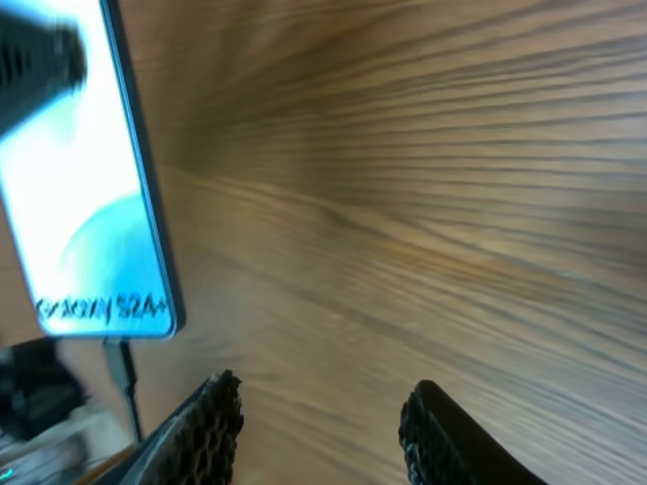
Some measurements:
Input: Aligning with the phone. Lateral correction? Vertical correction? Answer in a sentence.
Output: The in-plane displacement between the gripper axis and the phone amounts to 94 millimetres to the left and 33 millimetres up.
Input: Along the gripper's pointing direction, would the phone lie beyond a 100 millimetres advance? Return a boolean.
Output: false
